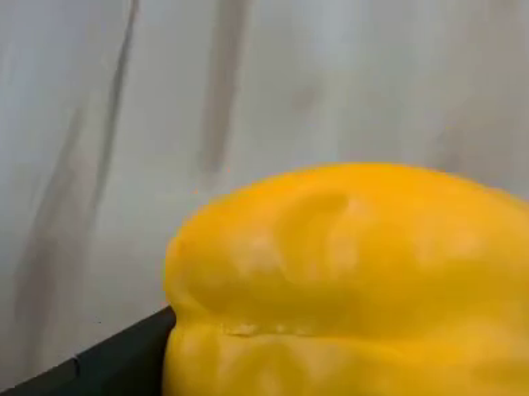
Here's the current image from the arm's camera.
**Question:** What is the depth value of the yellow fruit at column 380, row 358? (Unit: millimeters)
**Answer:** 66

